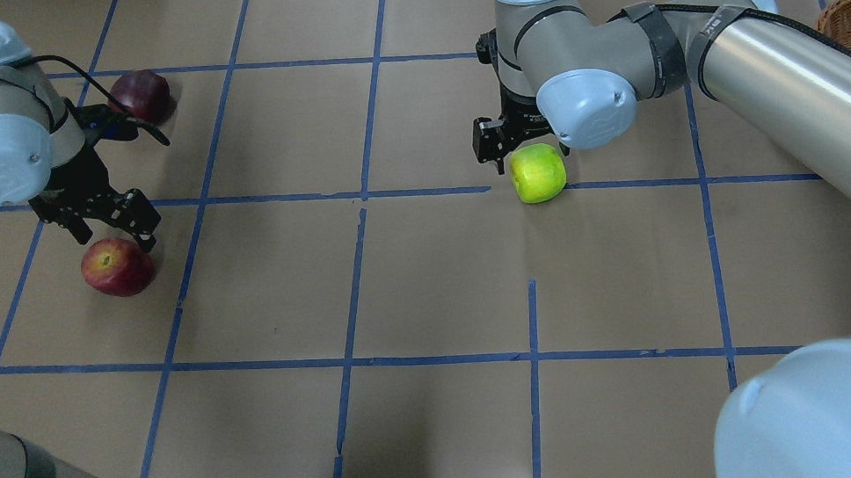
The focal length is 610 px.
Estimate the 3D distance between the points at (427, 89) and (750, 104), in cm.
60.7
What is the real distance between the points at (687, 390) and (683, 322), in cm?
8.4
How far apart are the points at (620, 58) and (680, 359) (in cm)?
42.9
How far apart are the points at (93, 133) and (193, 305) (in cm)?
25.6
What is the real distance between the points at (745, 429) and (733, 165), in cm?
69.1
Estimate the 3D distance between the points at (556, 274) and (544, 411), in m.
0.177
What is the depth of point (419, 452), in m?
0.745
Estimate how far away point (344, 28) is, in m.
1.027
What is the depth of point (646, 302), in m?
0.806
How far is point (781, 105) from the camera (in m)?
0.420
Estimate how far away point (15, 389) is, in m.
0.801
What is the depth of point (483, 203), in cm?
87.6
